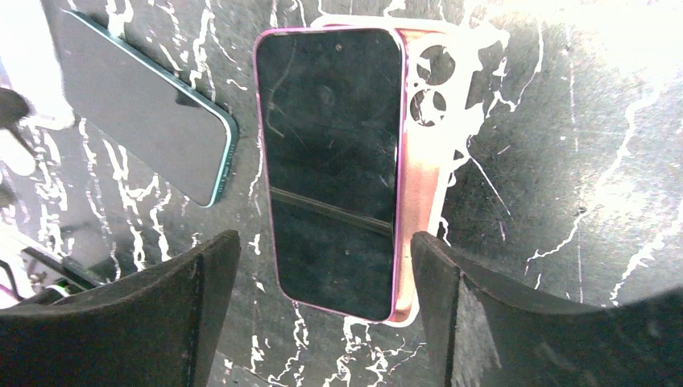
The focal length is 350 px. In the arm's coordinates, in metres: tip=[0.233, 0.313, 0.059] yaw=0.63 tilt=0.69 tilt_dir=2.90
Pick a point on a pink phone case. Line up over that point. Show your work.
Pink phone case: pixel (419, 185)
Where the gripper would land: (349, 216)
Gap right in the picture ≈ 0.028 m
Gap up in the picture ≈ 0.014 m
Picture right, in the arm's axes = (cos(yaw), sin(yaw)) = (cos(0.63), sin(0.63)) = (0.808, 0.589)
Picture up, in the arm's axes = (-sin(yaw), cos(yaw)) = (-0.589, 0.808)
Move = gap right * picture right + gap up * picture up = 0.028 * (0.808, 0.589) + 0.014 * (-0.589, 0.808) = (0.014, 0.028) m
New position = tip + move = (0.233, 0.313) + (0.014, 0.028) = (0.247, 0.341) m
Distance to move = sqrt(0.014^2 + 0.028^2) = 0.031 m
Already lined up (within 0.02 m)? 0.031 >= 0.02, so no
